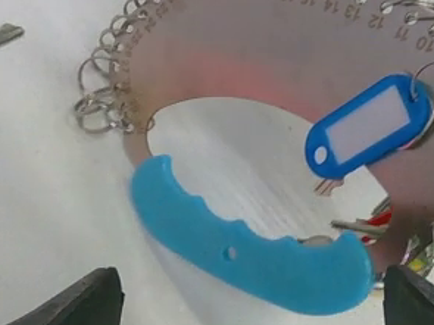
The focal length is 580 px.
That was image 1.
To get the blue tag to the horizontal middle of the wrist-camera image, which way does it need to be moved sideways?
left
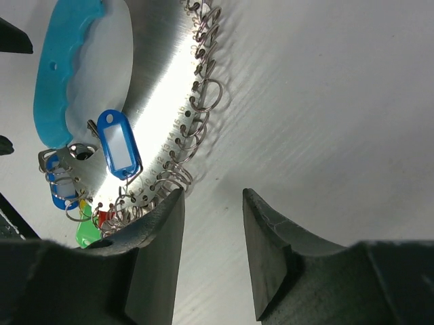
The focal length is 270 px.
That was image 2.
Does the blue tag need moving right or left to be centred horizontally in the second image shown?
right
